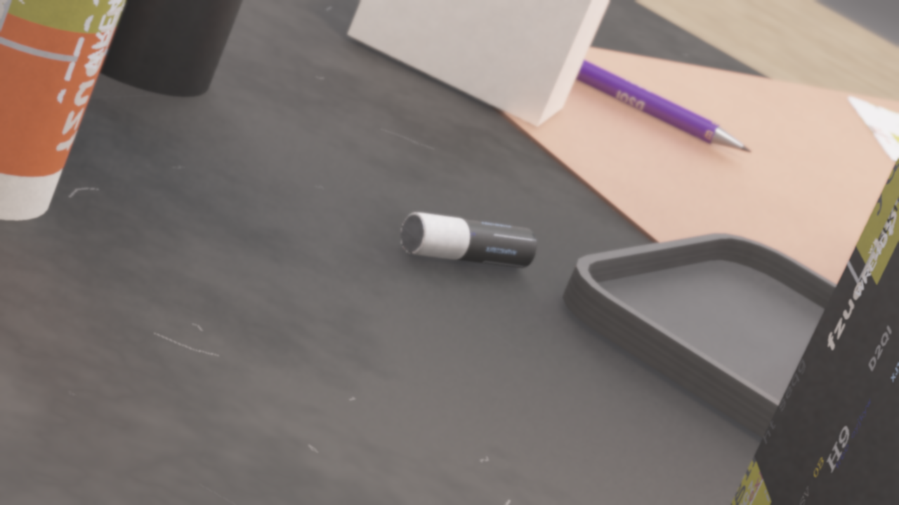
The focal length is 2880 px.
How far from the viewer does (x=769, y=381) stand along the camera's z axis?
39.16 inches

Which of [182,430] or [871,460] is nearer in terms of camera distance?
[871,460]

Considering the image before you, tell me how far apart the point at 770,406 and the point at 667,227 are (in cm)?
18.1

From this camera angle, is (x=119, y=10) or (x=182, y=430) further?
(x=119, y=10)

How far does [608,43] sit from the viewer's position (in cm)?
134.7

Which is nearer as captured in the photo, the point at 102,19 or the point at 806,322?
the point at 102,19

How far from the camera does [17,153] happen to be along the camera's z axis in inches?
34.10

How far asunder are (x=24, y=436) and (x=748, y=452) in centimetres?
28.3

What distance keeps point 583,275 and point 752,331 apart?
0.081 metres

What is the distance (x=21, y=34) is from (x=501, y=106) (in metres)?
0.356

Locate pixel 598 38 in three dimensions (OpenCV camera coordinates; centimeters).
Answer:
(6.9, -10.0, 134.7)

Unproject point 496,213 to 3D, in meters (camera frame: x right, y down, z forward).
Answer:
(0.017, -0.014, 1.061)

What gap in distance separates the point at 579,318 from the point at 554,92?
20.4 centimetres

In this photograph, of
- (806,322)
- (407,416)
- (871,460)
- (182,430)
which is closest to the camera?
(871,460)

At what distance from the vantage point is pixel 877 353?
69.3cm

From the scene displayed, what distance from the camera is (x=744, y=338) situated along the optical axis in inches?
40.38

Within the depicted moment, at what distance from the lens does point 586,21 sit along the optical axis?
1.163 metres

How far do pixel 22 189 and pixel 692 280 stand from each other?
11.42 inches

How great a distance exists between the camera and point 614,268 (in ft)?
3.361

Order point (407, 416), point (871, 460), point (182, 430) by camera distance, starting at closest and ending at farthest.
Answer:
point (871, 460) < point (182, 430) < point (407, 416)

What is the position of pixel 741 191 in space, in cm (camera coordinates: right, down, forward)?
(12.2, -2.5, 120.2)

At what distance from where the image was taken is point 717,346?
1.007m

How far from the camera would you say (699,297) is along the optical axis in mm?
1048
